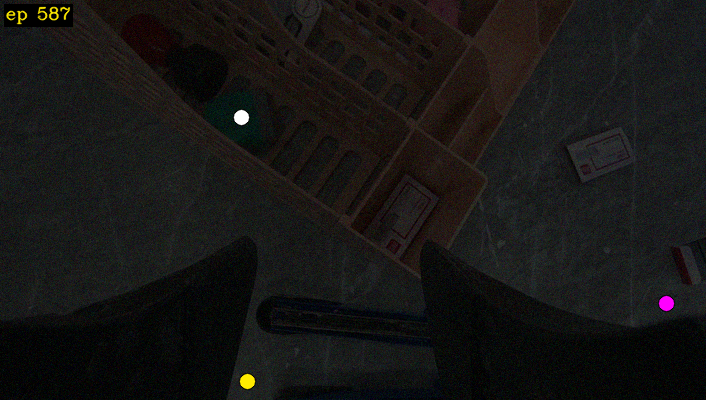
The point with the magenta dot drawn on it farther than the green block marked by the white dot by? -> Around 61mm
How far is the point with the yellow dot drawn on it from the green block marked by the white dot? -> Around 210mm
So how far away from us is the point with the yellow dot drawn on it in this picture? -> Around 285mm
